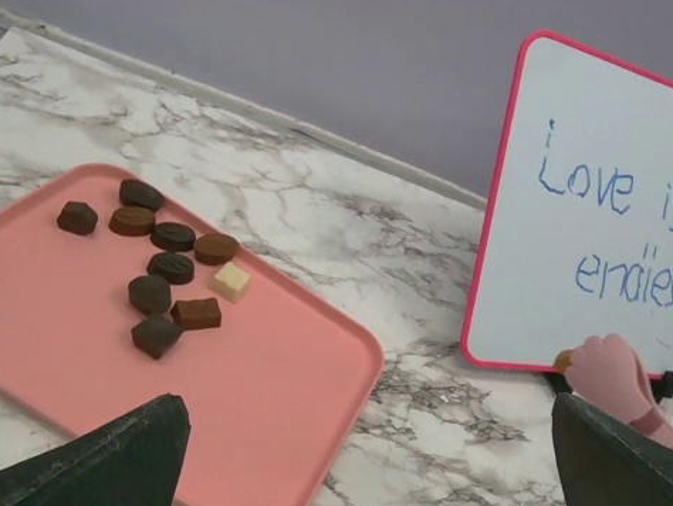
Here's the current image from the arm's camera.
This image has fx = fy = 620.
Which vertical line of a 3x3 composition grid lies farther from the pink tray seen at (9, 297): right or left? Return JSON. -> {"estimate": "right"}
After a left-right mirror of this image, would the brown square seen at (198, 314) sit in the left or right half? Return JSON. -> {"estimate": "right"}
